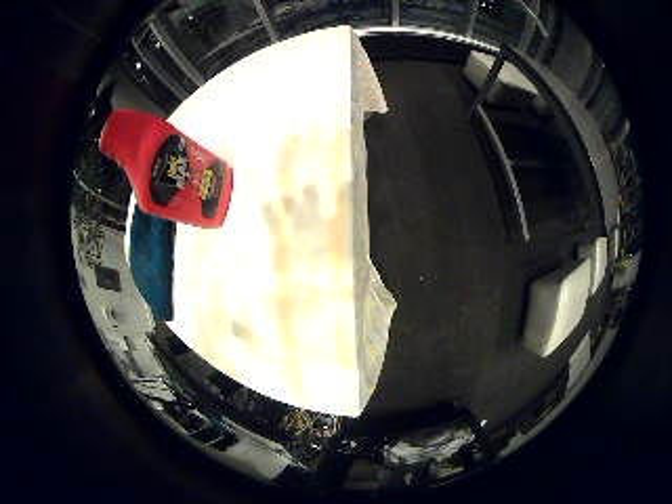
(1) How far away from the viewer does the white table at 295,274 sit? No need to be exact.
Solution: Depth: 160mm.
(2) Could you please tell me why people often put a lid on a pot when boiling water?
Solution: A lid traps heat, so the water boils faster and uses less energy.
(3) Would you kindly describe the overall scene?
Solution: A wide fisheye view looks down on a brightly lit white surface with a labelled container and another item at its left side. Dark flooring lies to the right, with some pale blocky objects further out and a cluttered room around the edges.
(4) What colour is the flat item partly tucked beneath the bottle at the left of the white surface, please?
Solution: Dark blue-teal
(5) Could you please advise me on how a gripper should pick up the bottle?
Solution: Grip it gently around the middle of its body and keep it steady while lifting.
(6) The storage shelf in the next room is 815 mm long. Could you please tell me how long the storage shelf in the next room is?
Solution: The storage shelf in the next room is 815 mm long.
